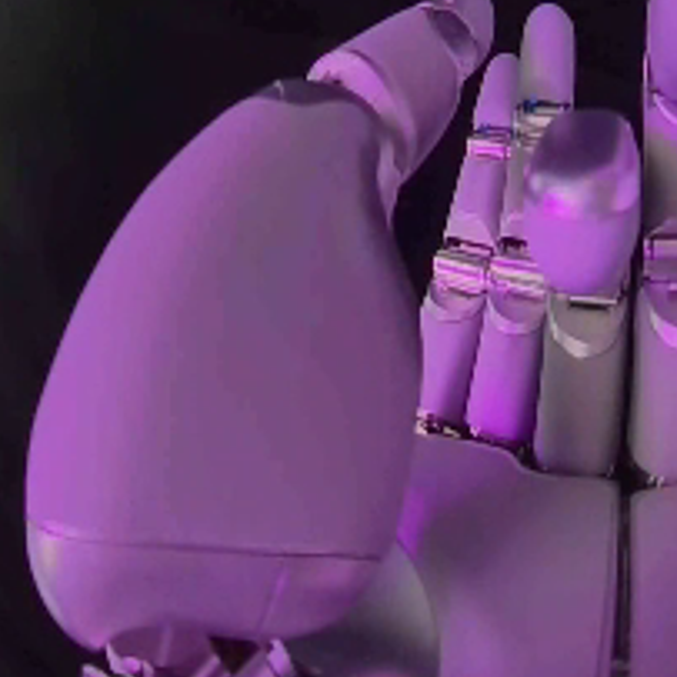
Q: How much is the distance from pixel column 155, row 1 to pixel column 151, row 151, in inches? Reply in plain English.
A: Roughly 11.9 in in a straight line.
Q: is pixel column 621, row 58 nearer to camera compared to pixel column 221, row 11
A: yes
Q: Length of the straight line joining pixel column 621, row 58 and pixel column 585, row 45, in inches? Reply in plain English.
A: Best guess: 3.1 in.
